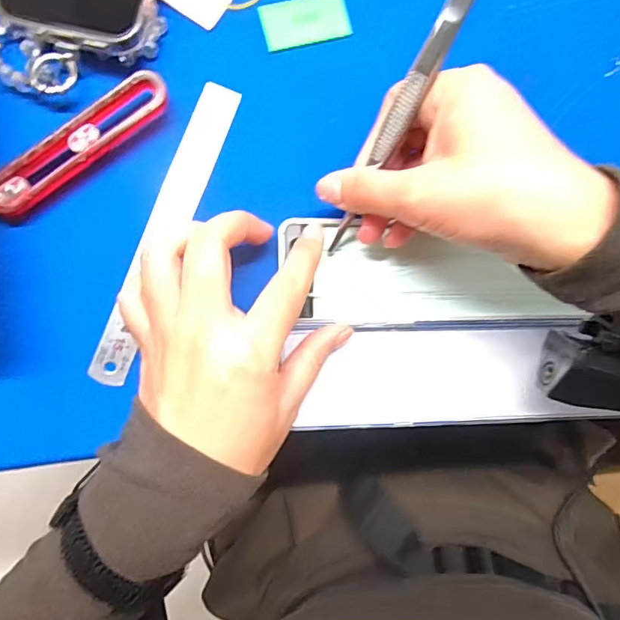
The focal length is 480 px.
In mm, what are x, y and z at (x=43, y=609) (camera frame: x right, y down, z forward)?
(-127, 143, 224)

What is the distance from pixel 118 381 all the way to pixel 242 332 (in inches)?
3.63

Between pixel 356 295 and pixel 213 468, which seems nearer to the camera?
pixel 213 468

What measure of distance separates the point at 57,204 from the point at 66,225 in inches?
0.51

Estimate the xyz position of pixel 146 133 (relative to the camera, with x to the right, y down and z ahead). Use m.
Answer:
(-0.089, -0.096, 0.264)

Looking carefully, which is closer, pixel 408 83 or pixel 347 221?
pixel 408 83

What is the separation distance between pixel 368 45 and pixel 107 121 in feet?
0.49

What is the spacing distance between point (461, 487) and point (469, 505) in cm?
1.7

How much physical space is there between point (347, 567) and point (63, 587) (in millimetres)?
225

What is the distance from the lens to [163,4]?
265mm

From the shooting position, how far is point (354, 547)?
15.08 inches

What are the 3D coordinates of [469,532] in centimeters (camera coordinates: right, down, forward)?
(12.8, 17.9, 38.8)

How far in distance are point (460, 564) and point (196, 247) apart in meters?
0.31

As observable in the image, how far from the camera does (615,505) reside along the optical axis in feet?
3.18

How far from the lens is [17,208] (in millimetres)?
246

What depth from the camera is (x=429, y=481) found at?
42.1cm

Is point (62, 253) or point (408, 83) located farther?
point (62, 253)

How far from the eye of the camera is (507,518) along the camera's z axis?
395 mm

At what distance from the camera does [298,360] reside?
242 mm

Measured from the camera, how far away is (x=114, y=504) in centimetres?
21.0

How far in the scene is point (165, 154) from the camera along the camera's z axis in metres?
0.28
